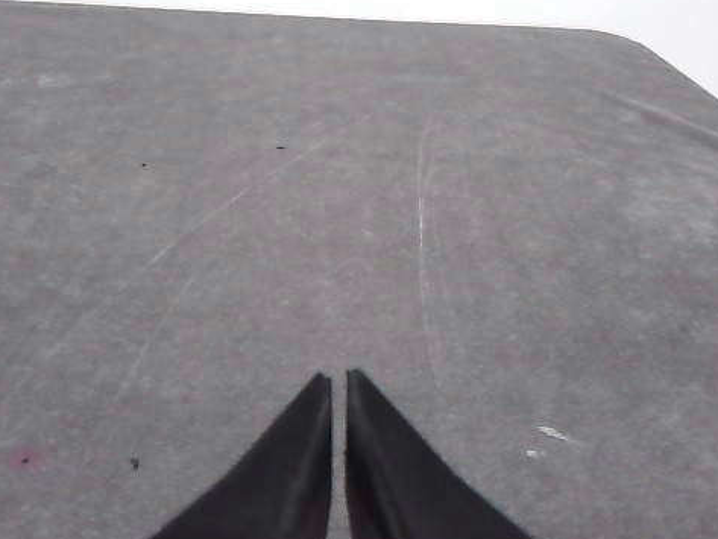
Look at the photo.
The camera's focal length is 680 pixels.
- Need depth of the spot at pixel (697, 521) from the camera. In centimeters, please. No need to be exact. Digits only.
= 25
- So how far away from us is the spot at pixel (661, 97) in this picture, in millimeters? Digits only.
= 589
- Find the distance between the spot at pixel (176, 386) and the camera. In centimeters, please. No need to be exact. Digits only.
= 27
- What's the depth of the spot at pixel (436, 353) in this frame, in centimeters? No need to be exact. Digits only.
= 31
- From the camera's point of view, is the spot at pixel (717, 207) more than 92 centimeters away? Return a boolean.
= false
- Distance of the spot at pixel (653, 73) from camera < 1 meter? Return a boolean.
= true
